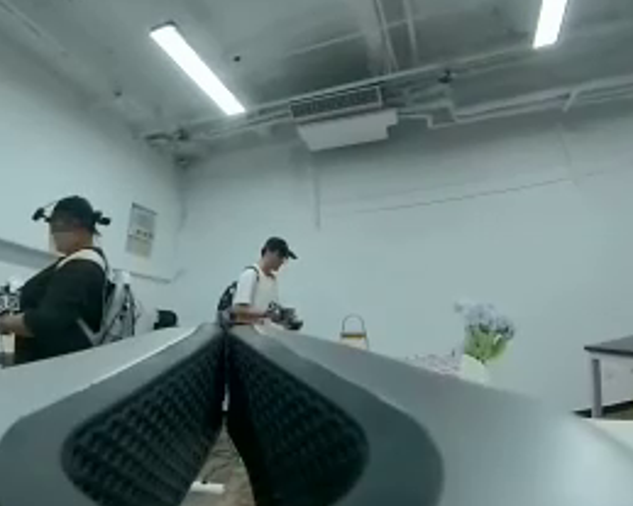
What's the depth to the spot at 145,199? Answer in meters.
3.772 m, roughly.

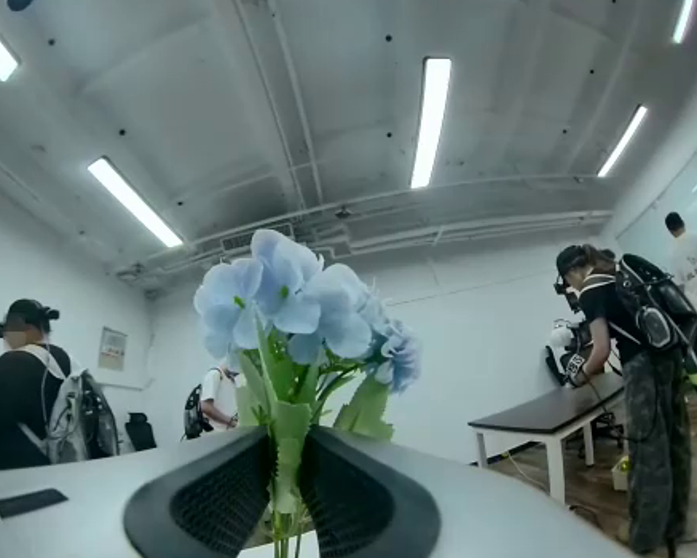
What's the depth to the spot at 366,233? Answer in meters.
3.391 m, roughly.

